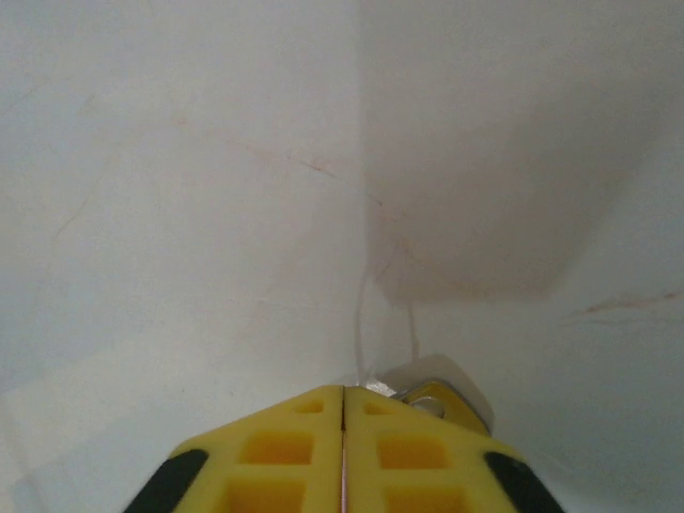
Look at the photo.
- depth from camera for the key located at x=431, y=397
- Roughly 9.4 cm
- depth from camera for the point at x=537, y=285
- Roughly 8.0 cm
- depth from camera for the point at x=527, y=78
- Roughly 7.4 cm
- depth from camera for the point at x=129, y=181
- Roughly 13.0 cm
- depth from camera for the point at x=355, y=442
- Roughly 6.7 cm
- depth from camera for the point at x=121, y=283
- Roughly 14.3 cm
